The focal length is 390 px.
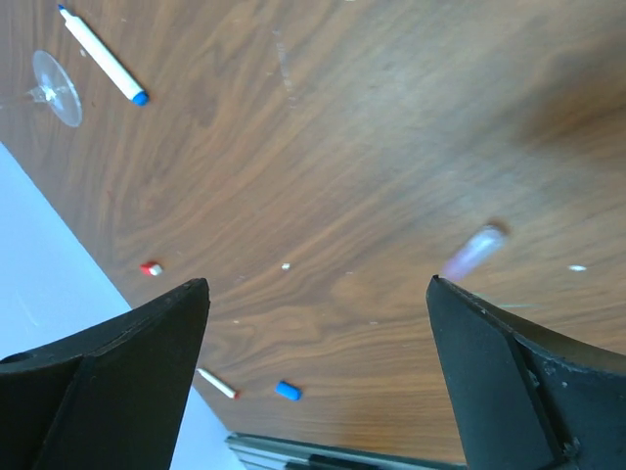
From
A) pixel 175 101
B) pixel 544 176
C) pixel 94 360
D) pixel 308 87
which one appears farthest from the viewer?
pixel 175 101

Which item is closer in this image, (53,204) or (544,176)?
(544,176)

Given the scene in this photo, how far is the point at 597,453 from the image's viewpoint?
62mm

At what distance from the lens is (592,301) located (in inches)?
7.63

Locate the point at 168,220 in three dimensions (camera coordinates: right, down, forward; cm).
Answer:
(-16.6, -2.2, 41.8)

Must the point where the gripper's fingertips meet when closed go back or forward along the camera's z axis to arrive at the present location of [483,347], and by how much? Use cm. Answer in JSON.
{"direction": "back", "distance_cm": 5.1}

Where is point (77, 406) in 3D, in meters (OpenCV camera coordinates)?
(-0.044, 0.030, 0.069)

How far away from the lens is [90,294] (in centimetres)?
66.8

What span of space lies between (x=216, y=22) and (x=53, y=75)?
27.0 centimetres

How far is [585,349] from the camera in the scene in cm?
8.2

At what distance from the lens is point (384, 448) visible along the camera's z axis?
0.396 metres

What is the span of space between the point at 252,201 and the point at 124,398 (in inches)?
9.42

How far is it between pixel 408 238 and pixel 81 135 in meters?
0.405

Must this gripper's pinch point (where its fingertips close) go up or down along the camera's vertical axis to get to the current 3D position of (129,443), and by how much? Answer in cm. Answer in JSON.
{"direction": "down", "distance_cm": 2.8}

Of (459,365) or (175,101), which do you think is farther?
(175,101)

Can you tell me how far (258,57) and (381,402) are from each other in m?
0.304

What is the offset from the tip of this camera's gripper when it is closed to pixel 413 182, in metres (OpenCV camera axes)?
(0.054, -0.051, 0.070)

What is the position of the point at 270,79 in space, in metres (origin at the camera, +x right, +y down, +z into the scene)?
(-0.032, -0.101, 0.241)

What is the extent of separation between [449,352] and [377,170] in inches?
5.18

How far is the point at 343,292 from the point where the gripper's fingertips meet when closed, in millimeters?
159

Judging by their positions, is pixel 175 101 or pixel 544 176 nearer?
pixel 544 176

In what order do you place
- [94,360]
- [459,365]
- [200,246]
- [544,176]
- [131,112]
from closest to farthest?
[94,360] → [459,365] → [544,176] → [131,112] → [200,246]

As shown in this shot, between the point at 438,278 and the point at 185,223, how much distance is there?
321mm

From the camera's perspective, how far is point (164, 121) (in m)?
0.330

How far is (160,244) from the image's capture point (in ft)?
1.511

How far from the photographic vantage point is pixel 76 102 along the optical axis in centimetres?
40.3

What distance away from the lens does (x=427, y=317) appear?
266mm
